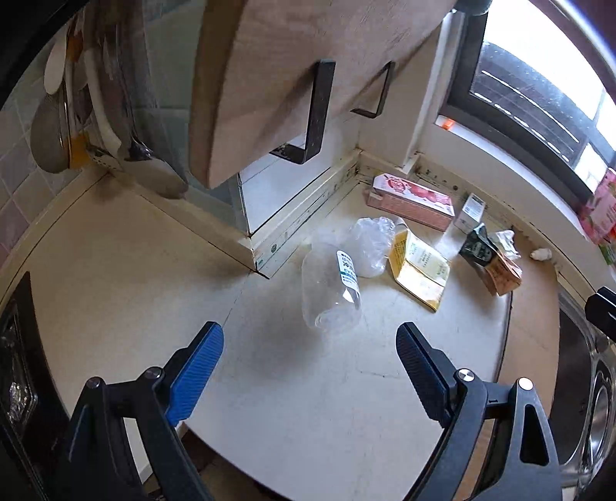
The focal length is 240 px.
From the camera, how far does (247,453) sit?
160 millimetres

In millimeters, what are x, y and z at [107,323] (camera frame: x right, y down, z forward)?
(-252, 78, 213)

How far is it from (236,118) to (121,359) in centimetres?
27.2

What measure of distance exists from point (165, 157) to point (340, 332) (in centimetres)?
26.9

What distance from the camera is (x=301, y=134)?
0.182m

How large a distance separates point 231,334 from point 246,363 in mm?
34

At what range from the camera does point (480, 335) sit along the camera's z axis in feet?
0.769

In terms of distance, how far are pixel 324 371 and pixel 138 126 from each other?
1.077 feet

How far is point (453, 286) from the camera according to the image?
0.275m

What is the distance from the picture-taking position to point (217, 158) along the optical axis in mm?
114

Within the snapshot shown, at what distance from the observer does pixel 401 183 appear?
0.329 metres

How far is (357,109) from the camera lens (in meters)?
0.240

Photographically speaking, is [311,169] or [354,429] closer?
[354,429]

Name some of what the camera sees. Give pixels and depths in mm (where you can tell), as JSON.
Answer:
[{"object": "yellow pouch", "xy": [418, 268], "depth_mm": 286}, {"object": "pink carton", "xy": [410, 200], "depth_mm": 313}, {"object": "clear plastic bottle", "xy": [332, 287]}, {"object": "crumpled clear wrapper", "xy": [369, 247]}]

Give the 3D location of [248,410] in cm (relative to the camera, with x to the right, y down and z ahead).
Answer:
(-5.4, 13.9, 18.5)

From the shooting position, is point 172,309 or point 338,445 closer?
point 338,445

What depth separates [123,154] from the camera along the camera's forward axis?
194mm

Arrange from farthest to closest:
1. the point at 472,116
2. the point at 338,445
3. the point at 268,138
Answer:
the point at 472,116, the point at 338,445, the point at 268,138
